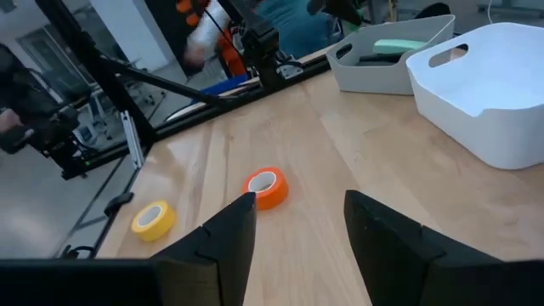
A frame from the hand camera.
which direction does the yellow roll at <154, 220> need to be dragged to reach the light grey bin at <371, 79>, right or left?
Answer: right
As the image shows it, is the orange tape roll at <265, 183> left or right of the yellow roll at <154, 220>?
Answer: right
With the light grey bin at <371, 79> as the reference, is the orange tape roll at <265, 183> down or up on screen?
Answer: down
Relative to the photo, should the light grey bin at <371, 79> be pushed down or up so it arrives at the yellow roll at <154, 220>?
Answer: down
